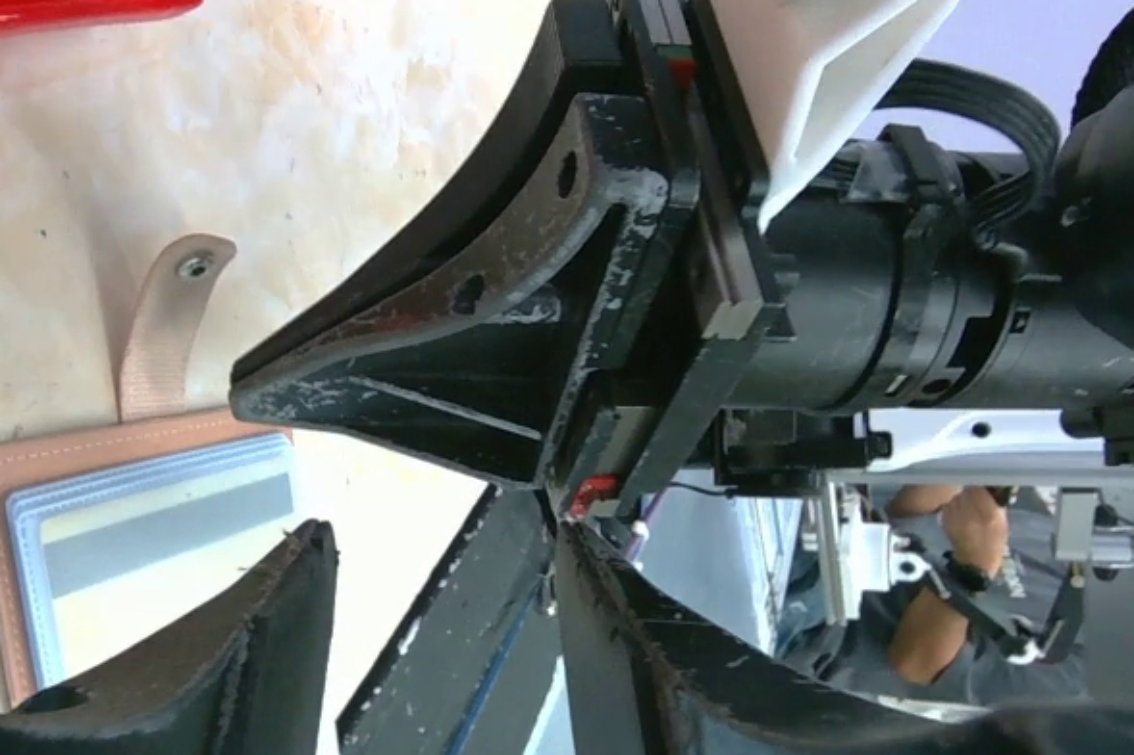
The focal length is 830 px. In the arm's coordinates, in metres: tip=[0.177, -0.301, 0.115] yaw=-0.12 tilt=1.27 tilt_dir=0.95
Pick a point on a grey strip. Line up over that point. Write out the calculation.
Grey strip: pixel (87, 559)
Going straight down, the gripper lands at: (108, 540)
Gap right in the image ≈ -0.006 m
Gap up in the image ≈ -0.004 m
Image right, in the arm's axes = (cos(yaw), sin(yaw)) = (cos(-0.12), sin(-0.12)) = (0.993, -0.120)
Image up, in the arm's axes = (-sin(yaw), cos(yaw)) = (0.120, 0.993)
Move = gap right * image right + gap up * image up = -0.006 * (0.993, -0.120) + (-0.004) * (0.120, 0.993) = (-0.006, -0.003) m
Target = tip + move = (0.177, -0.301) + (-0.006, -0.003) = (0.171, -0.304) m
Length of the move = sqrt((-0.006)^2 + (-0.003)^2) = 0.007 m
Lined up before the move (within 0.02 m)? 0.007 < 0.02, so yes
